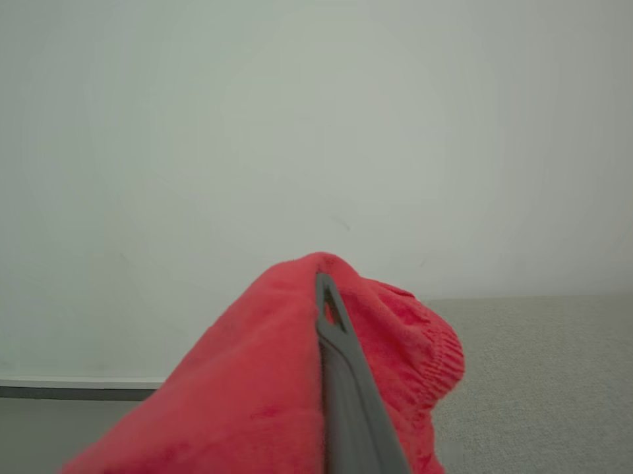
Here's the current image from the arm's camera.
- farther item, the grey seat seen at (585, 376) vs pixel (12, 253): Pixel (12, 253)
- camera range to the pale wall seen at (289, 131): 532 mm
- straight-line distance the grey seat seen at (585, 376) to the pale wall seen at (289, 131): 491 mm
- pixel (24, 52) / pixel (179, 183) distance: 310 mm
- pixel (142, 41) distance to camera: 500 mm
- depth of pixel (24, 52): 510 mm
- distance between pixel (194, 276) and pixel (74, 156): 291 mm
